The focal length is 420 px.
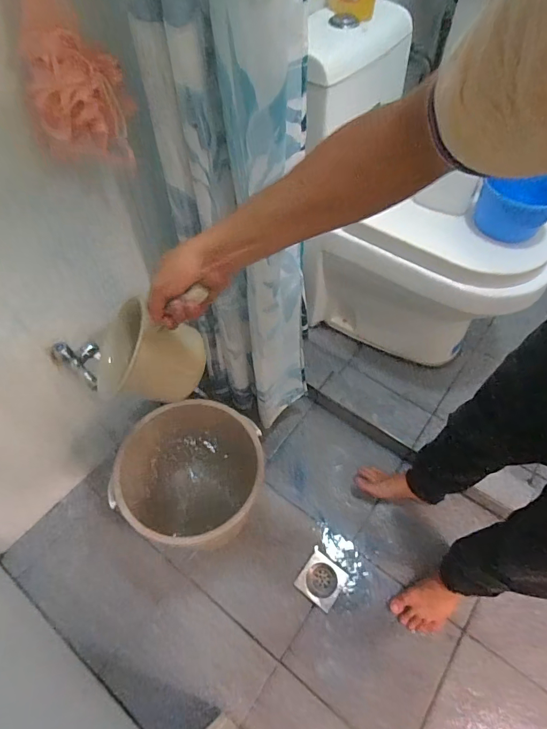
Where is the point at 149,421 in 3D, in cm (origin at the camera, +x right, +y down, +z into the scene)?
(-25.9, 11.8, 86.3)

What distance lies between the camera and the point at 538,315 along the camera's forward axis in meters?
1.211

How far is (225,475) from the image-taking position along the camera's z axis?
3.348 feet

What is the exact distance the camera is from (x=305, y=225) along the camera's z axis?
42.1 cm

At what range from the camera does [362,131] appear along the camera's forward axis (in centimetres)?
38.2

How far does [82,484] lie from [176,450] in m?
0.321

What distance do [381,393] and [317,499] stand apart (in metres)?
0.361

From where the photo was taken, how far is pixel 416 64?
1.375m

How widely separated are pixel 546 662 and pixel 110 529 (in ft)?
3.267

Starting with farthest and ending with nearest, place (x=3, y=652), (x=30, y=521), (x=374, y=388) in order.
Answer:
(x=374, y=388)
(x=30, y=521)
(x=3, y=652)

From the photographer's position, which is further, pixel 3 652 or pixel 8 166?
pixel 3 652

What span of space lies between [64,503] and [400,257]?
102.5cm

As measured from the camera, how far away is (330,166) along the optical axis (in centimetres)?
39.7

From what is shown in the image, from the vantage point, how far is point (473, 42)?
0.243 metres

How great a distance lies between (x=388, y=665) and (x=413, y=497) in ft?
1.172

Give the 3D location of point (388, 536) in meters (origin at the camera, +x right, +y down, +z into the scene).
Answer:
(0.283, 0.421, 1.015)

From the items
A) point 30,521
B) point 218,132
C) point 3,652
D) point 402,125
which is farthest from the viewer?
point 30,521

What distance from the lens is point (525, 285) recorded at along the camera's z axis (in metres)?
0.929

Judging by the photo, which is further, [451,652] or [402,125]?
[451,652]

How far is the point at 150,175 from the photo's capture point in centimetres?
68.8

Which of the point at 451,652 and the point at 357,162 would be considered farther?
the point at 451,652

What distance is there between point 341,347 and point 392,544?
58.6cm

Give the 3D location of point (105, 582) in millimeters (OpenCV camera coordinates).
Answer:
(-384, 500, 947)
